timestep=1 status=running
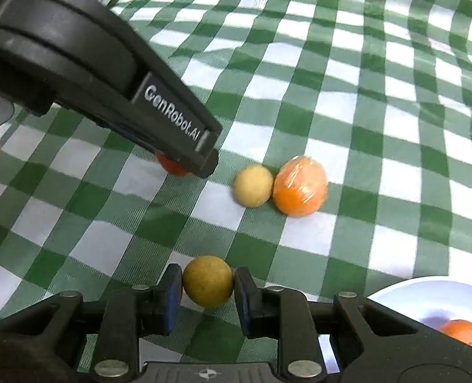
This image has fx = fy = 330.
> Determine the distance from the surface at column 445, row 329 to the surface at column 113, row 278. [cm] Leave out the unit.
20.7
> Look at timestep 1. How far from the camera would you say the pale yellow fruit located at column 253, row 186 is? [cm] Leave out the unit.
21.6
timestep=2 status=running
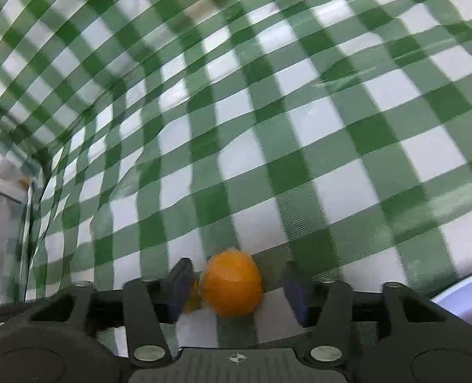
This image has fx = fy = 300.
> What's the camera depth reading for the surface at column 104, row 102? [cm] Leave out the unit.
38.0
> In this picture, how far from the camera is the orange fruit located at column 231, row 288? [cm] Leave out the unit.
15.8
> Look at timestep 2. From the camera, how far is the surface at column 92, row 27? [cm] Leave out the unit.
30.2
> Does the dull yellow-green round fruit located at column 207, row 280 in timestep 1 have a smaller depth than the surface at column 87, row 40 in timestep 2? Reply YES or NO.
YES
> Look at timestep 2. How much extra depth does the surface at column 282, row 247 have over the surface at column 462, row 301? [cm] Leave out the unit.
8.0
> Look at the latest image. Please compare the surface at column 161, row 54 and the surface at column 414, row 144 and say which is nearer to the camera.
surface at column 414, row 144
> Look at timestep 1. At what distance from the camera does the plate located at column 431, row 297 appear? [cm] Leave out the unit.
16.9
